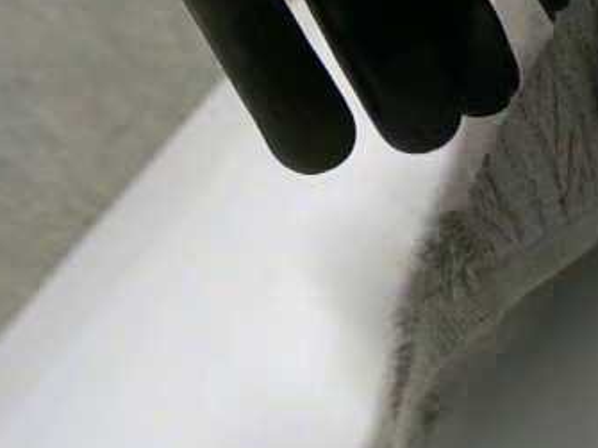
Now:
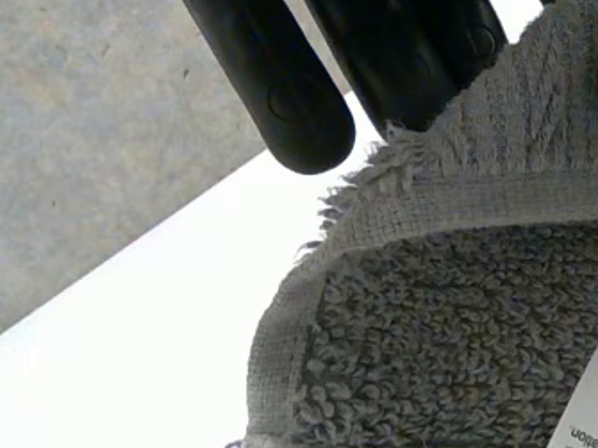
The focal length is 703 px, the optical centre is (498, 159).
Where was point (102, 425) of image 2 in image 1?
[111, 435]
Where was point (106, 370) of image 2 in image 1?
[97, 367]
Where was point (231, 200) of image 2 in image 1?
[205, 129]
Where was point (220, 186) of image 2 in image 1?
[185, 126]
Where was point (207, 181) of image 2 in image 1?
[167, 127]
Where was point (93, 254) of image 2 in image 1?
[45, 255]
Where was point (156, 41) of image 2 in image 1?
out of view
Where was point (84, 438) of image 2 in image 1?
out of view
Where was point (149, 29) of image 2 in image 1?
out of view
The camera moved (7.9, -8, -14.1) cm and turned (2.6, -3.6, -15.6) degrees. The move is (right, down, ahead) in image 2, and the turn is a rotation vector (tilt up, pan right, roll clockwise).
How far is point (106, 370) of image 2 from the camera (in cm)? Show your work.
Match in image 1: (97, 367)
Lens distortion: small
With the camera's turn undone = (97, 367) rotated by (-2.6, 3.6, 15.6) degrees = (106, 286)
Shift in y = 286 - 370 = -84 px
Pixels from centre = 286 - 159 = 127 px
Depth = (focal length * move down - pixels from centre * move ahead) / shift = (703 * (-8) - 127 * (-14.1)) / (-84) = (-5624 - (-1790.7)) / (-84) = -3833.3 / (-84) = 45.6 cm
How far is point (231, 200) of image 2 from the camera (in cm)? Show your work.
Match in image 1: (205, 129)
Lens distortion: small
With the camera's turn undone = (205, 129) rotated by (-2.6, 3.6, 15.6) degrees = (270, 91)
Shift in y = 91 - 200 = -109 px
Pixels from centre = 91 - 159 = -68 px
Depth = (focal length * move down - pixels from centre * move ahead) / shift = (703 * (-8) - (-68) * (-14.1)) / (-109) = (-5624 - 958.8) / (-109) = -6582.8 / (-109) = 60.4 cm
